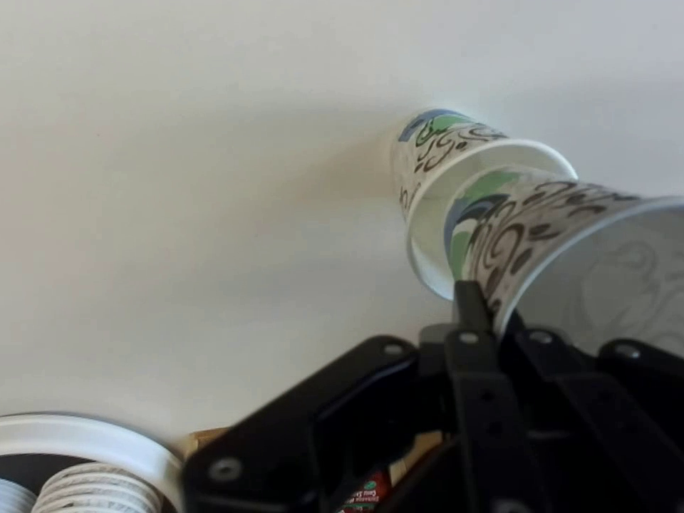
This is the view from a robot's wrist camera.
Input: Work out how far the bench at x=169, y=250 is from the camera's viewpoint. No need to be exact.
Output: 36 cm
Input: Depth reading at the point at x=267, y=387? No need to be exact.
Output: 43 cm
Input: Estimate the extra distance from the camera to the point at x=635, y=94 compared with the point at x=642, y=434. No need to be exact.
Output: 25 cm
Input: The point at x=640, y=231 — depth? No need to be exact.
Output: 16 cm
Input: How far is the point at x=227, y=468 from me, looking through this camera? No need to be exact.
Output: 9 cm
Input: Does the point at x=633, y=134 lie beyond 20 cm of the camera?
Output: yes
